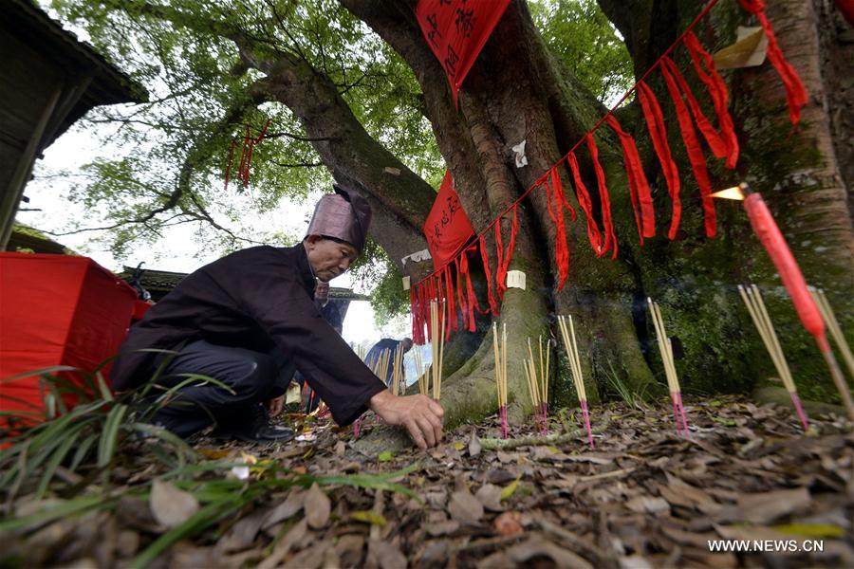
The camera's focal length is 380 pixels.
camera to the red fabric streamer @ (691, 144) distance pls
96cm
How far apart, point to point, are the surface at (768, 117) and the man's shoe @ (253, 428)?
182cm
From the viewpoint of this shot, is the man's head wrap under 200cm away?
yes
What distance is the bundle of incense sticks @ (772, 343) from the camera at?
73cm
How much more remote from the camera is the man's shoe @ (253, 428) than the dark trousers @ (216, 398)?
21cm
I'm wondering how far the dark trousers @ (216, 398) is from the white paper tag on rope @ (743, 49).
169cm
